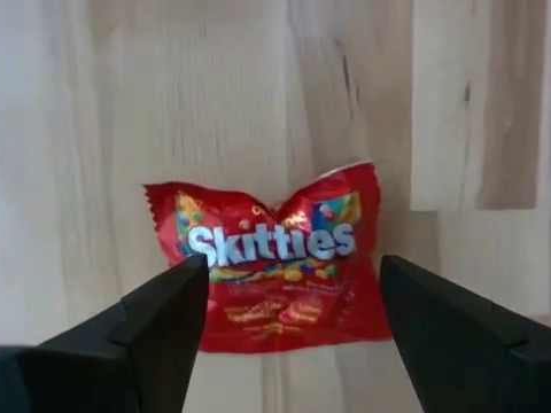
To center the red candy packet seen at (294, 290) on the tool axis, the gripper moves 0 centimeters left and 1 centimeter down.
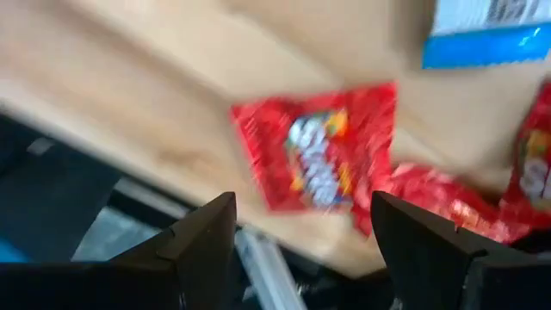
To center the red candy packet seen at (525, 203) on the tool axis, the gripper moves 10 centimeters right and 1 centimeter down.
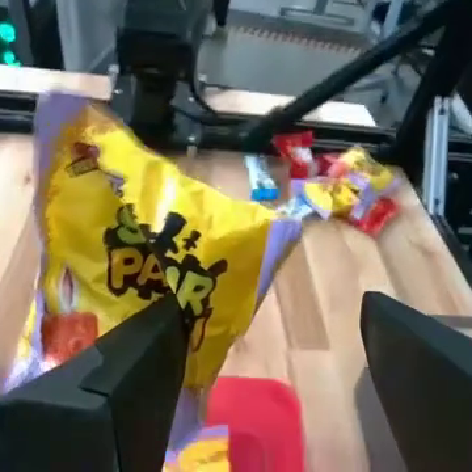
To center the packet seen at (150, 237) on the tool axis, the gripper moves 3 centimeters left and 2 centimeters up.
